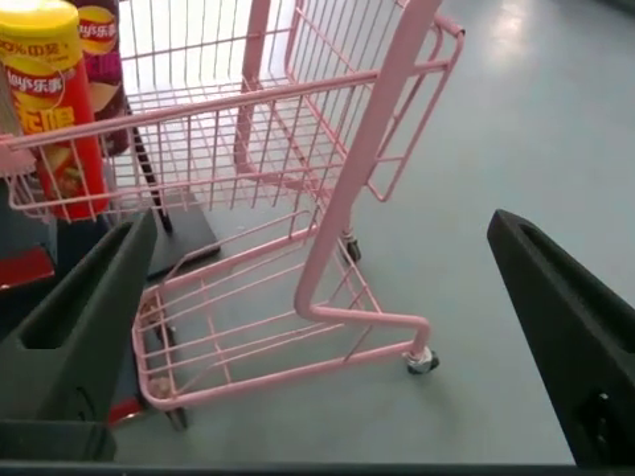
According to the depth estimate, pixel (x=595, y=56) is 206.6 centimetres from the camera.
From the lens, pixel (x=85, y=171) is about 41.3 centimetres away.
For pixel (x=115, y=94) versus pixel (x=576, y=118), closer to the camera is pixel (x=115, y=94).
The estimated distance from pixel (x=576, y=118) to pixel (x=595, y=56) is 58.2 centimetres.
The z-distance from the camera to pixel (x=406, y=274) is 118.7 centimetres.
